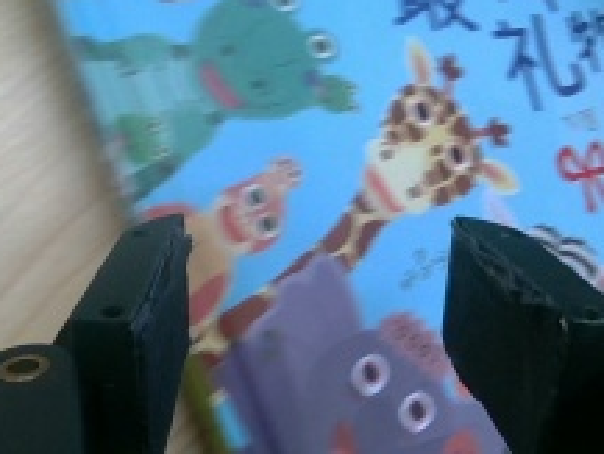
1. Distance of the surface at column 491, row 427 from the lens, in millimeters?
154 mm from the camera.
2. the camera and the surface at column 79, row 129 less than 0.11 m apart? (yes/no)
no
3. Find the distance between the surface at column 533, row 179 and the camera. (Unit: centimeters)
Roughly 17.8 cm from the viewpoint.
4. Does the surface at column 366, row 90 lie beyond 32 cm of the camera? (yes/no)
no
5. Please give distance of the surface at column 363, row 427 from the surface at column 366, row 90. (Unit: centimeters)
About 8.2 cm.
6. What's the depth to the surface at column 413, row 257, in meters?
0.153 m, roughly.
